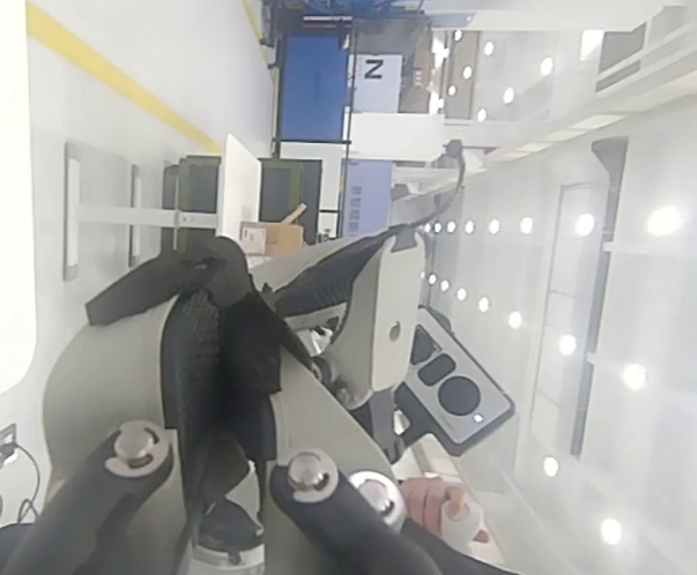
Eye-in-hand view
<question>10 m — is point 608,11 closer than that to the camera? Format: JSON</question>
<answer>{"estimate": true}</answer>
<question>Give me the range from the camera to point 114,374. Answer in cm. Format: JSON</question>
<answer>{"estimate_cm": 11.3}</answer>
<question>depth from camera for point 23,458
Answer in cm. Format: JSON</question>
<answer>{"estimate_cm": 164.7}</answer>
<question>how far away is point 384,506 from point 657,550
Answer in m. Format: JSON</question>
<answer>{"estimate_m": 6.145}</answer>
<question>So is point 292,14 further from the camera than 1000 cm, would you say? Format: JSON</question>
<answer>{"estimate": false}</answer>
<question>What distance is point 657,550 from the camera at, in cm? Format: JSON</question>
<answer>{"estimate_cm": 534.9}</answer>
